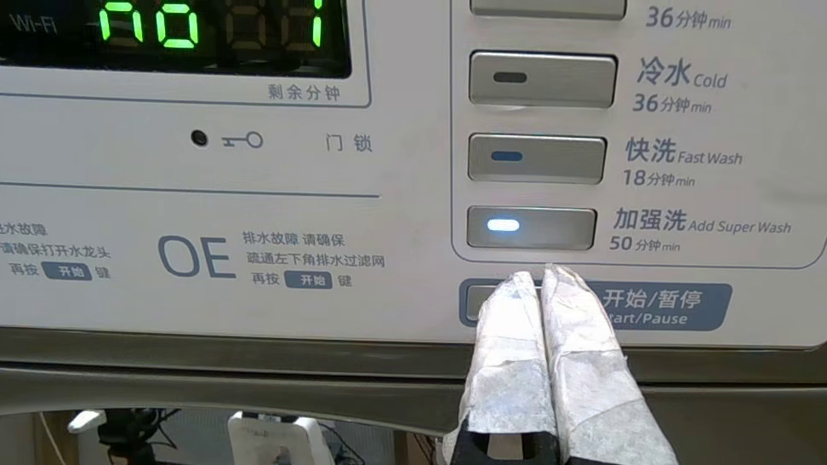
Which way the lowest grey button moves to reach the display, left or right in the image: left.
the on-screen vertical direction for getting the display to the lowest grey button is down
